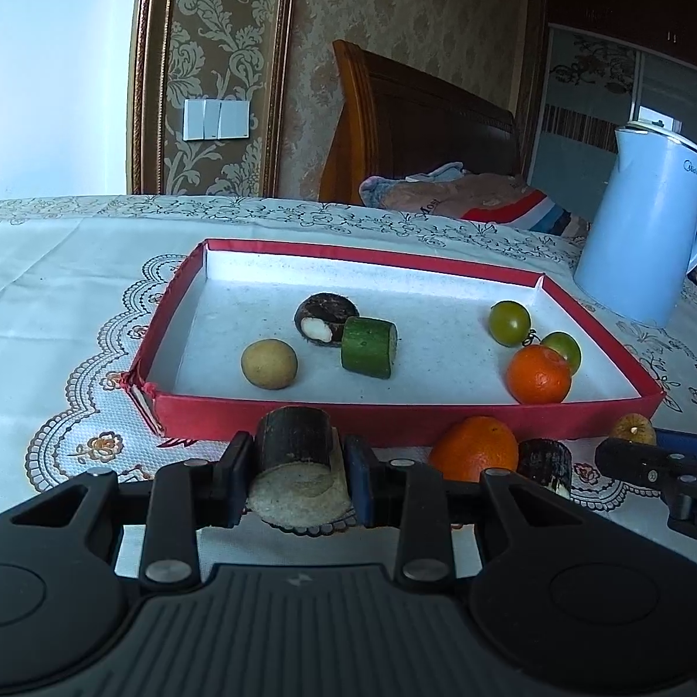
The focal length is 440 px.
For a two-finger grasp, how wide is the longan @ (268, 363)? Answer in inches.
Probably around 1.2 in.
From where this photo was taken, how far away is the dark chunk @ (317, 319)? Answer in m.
Maybe 0.275 m.
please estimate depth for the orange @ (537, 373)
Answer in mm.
The depth is 235 mm.
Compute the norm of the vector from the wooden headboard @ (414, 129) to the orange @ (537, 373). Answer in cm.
Looks like 134.2 cm.
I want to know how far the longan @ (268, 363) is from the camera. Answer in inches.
About 9.1 in from the camera.
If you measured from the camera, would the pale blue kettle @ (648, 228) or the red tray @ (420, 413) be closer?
The closer one is the red tray.
